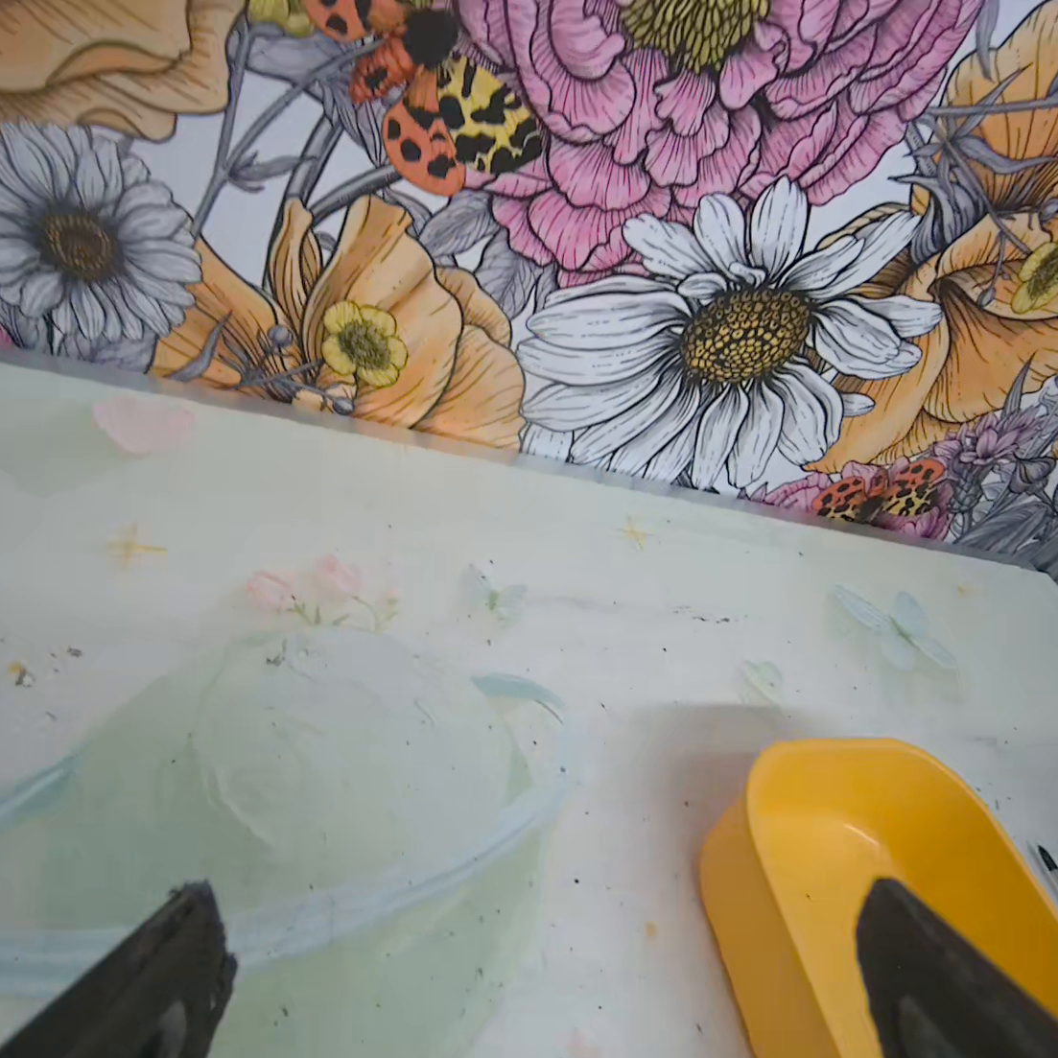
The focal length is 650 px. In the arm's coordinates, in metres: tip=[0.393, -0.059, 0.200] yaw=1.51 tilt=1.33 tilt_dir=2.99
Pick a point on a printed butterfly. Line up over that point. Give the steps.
Printed butterfly: at (461, 122)
Spot straight below the gripper: below the picture
Gap right in the picture ≈ -0.051 m
Gap up in the picture ≈ 0.402 m
Picture right, in the arm's axes = (cos(yaw), sin(yaw)) = (cos(1.51), sin(1.51)) = (0.061, 0.998)
Picture up, in the arm's axes = (-sin(yaw), cos(yaw)) = (-0.998, 0.061)
Move = gap right · picture right + gap up · picture up = -0.051 · (0.061, 0.998) + 0.402 · (-0.998, 0.061) = (-0.404, -0.026) m
New position = tip + move = (0.393, -0.059) + (-0.404, -0.026) = (-0.011, -0.085) m
Length of the move = √((-0.404)² + (-0.026)²) = 0.405 m
Lined up already (within 0.02 m)? 0.405 ≥ 0.02, so no
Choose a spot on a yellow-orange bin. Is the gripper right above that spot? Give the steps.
Yellow-orange bin: at (851, 812)
Spot straight below the gripper: below the picture
Gap right in the picture ≈ 0.254 m
Gap up in the picture ≈ 0.150 m
Picture right, in the arm's axes = (cos(yaw), sin(yaw)) = (cos(1.51), sin(1.51)) = (0.061, 0.998)
Picture up, in the arm's axes = (-sin(yaw), cos(yaw)) = (-0.998, 0.061)
Move = gap right · picture right + gap up · picture up = 0.254 · (0.061, 0.998) + 0.150 · (-0.998, 0.061) = (-0.134, 0.263) m
New position = tip + move = (0.393, -0.059) + (-0.134, 0.263) = (0.259, 0.204) m
Length of the move = √((-0.134)² + 0.263²) = 0.295 m
Lined up (within 0.02 m)? 0.295 ≥ 0.02, so no
